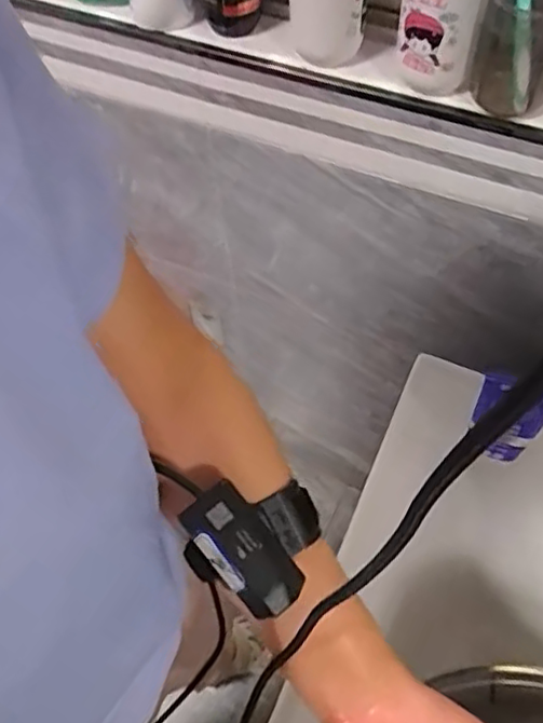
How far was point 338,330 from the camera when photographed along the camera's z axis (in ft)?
3.344

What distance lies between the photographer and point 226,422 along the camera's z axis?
0.370m

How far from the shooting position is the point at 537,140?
1.999 ft

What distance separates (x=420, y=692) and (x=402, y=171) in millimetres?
509

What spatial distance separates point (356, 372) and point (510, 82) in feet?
1.862

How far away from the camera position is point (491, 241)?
72.6cm

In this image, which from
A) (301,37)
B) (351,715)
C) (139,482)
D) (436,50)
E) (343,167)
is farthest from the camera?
(343,167)

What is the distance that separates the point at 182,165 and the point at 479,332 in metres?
0.442

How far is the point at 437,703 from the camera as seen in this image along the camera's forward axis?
1.241 feet

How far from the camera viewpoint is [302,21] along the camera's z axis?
2.116ft

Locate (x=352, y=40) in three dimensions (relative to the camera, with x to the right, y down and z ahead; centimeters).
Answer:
(7.7, -30.7, 63.0)

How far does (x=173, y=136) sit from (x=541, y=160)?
1.452 ft

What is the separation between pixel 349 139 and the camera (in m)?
0.703

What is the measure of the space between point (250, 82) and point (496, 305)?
15.17 inches

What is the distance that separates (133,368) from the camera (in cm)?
35.1

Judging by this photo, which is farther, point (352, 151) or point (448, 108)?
point (352, 151)

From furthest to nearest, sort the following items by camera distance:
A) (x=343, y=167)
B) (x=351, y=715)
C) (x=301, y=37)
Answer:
(x=343, y=167) > (x=301, y=37) > (x=351, y=715)

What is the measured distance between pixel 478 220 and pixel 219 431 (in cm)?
46.4

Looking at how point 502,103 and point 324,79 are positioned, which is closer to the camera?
point 502,103

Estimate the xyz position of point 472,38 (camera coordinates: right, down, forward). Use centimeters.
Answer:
(17.5, -28.3, 57.5)

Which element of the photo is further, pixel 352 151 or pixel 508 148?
pixel 352 151

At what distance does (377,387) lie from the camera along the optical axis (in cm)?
109.9

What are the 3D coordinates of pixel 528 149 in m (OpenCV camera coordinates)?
(0.240, -0.198, 0.617)
